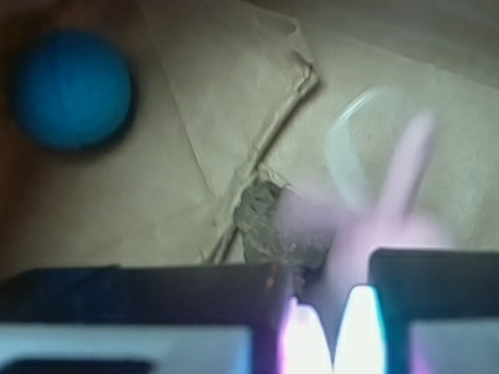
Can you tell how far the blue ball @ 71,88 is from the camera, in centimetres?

Roughly 15.6 centimetres.

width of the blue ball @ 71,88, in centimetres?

Roughly 3.9 centimetres.

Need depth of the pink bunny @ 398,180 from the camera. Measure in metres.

Roughly 0.173 metres.

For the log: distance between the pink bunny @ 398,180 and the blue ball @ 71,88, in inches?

Roughly 4.4 inches.

